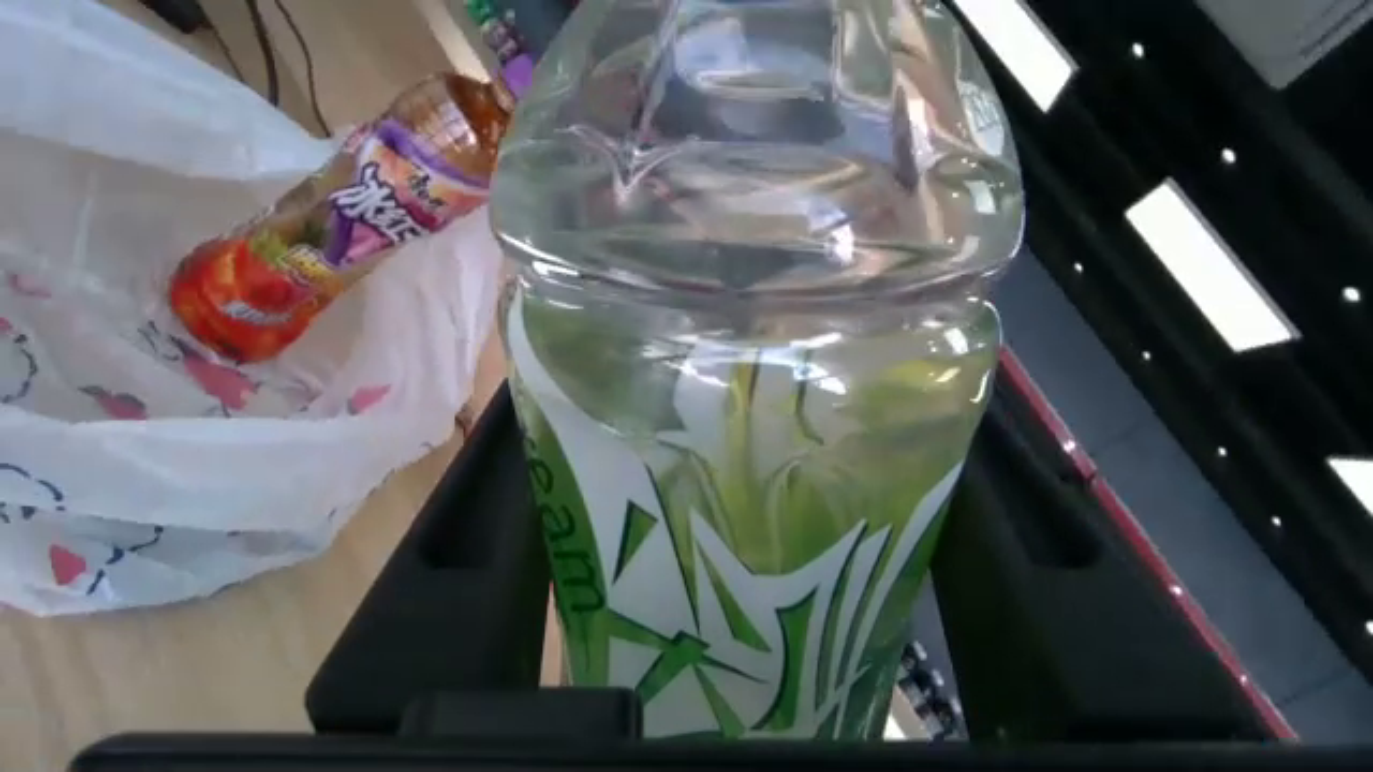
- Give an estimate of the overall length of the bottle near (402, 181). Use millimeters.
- 192 millimeters
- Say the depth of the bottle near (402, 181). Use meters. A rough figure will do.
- 0.33 meters
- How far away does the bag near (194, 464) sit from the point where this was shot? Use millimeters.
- 231 millimeters
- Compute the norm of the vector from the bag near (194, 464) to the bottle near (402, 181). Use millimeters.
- 157 millimeters
